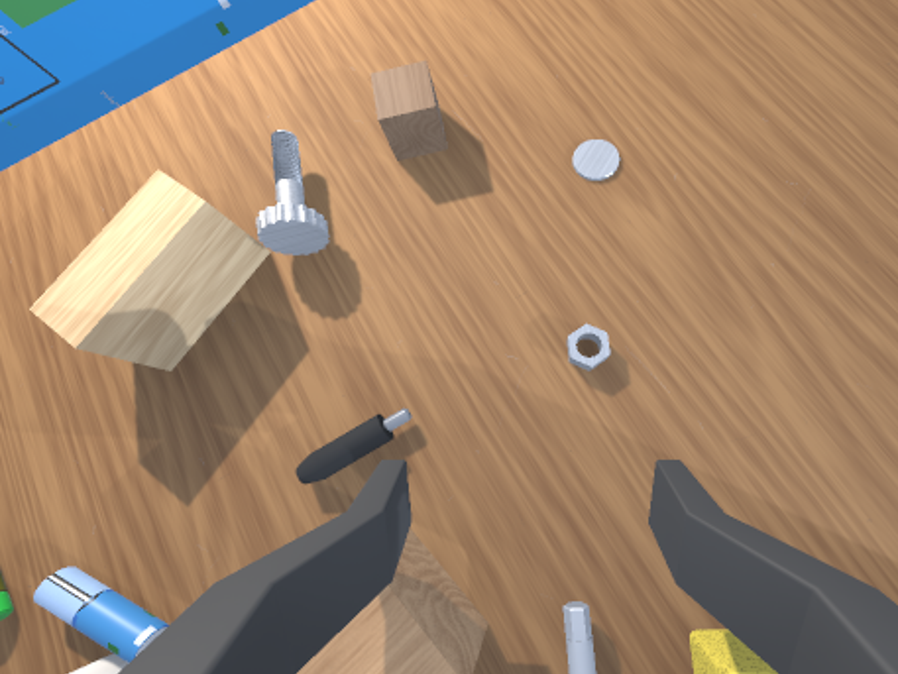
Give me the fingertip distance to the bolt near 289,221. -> approx 14.6 centimetres
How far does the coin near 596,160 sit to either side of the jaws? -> Something like 3.4 centimetres right.
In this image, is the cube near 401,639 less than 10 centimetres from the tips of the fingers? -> Yes.
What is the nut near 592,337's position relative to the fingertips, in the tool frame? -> I'd say 2.8 centimetres right, 3.4 centimetres up and 5.9 centimetres forward.
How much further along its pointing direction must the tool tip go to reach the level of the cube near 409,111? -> I'd say 9.7 centimetres.
